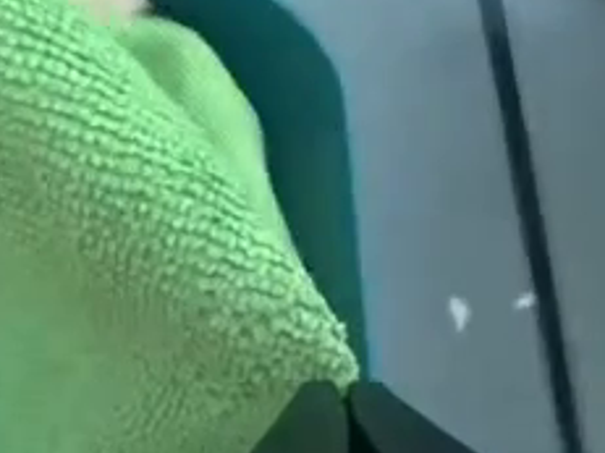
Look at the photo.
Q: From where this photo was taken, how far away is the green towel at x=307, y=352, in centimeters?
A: 11.4 centimeters
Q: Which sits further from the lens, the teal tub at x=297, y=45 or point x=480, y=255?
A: point x=480, y=255
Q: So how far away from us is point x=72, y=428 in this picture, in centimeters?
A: 12.8 centimeters
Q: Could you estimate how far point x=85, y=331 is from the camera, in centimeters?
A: 12.3 centimeters
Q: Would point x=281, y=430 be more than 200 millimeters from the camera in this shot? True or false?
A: false
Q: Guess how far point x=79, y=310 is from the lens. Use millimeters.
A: 121 millimeters
